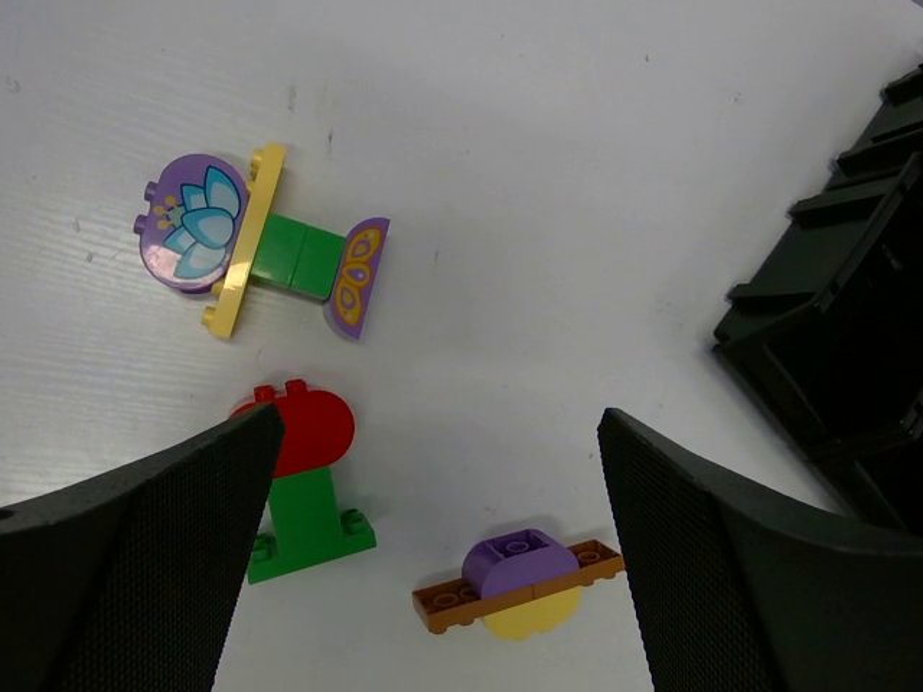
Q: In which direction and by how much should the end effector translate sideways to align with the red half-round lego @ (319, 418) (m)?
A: Looks like 0.064 m left.
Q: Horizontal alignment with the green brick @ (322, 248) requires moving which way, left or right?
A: Should be left.
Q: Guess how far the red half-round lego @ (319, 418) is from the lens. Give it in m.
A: 0.278 m from the camera.
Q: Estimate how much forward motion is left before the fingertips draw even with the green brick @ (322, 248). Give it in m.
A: Around 0.132 m forward.
